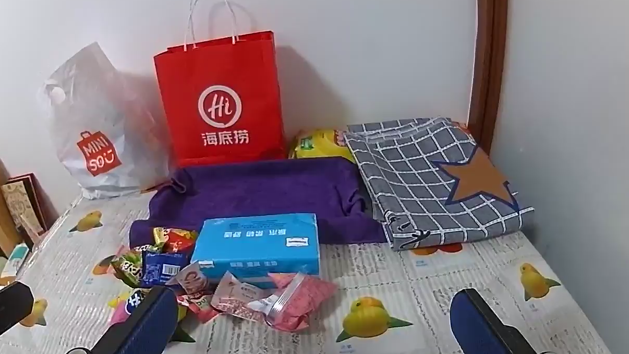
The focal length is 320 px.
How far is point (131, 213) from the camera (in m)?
0.545
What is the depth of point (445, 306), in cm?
34.8
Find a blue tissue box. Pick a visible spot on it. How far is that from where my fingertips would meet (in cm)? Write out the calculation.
Where the fingertips would meet: at (318, 285), depth ≈ 12.9 cm
Blue tissue box: at (251, 248), depth ≈ 37.1 cm
Forward = object depth - fingertip depth = 37.1 - 12.9 = 24.2 cm
Right of the fingertips ≈ -7.6 cm
Down from the fingertips ≈ 2.4 cm
Straight-line distance = √(forward² + right² + down²) = √(24.2² + (-7.6)² + 2.4²) = 25.5 cm
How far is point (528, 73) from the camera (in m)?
0.509
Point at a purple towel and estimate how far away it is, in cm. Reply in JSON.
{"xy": [324, 187], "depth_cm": 57.6}
